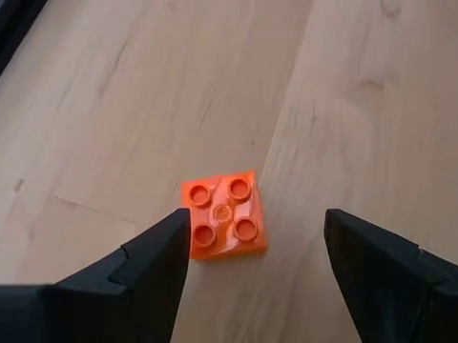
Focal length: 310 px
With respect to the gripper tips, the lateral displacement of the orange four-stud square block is 0.013 meters to the left.
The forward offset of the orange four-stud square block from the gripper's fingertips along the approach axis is 0.016 meters.
